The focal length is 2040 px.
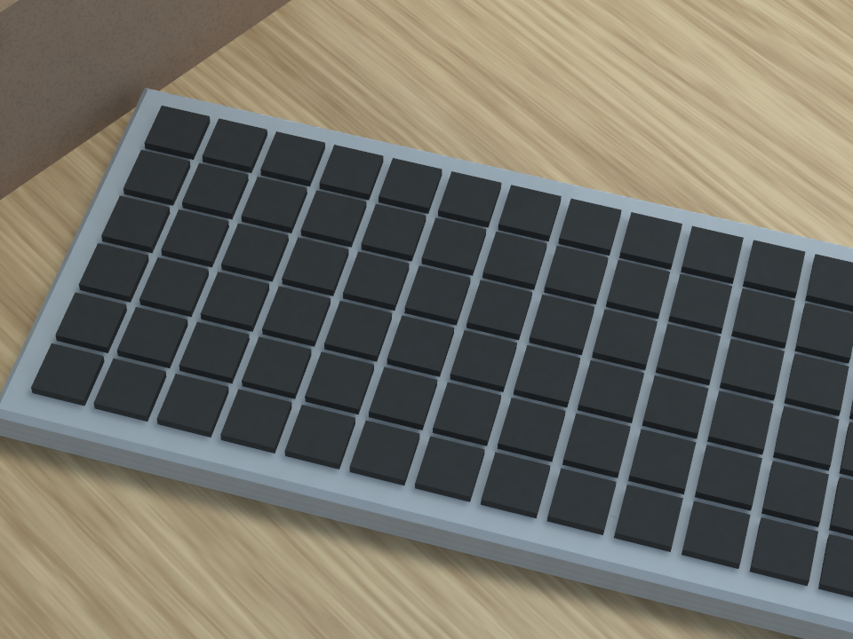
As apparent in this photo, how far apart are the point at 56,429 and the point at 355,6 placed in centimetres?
19.7

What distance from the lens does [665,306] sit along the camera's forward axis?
608 millimetres

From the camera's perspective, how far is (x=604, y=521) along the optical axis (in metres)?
0.56

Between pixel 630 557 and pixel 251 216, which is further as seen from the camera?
pixel 251 216

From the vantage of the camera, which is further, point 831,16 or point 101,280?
point 831,16

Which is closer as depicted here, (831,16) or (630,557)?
(630,557)

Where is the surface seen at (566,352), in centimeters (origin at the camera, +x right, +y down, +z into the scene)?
(4.1, 1.0, 59.8)

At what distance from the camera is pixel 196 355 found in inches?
23.25

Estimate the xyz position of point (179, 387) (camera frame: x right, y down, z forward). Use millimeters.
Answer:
(-71, 19, 584)

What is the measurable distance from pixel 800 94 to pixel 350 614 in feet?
0.79

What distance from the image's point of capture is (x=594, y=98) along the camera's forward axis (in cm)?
67.3

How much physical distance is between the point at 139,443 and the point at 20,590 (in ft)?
0.17

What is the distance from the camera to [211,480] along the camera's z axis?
57.8 centimetres

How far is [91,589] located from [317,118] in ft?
0.60

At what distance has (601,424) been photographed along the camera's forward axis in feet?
1.90

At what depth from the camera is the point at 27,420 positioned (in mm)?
581

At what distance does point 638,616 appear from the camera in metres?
0.56
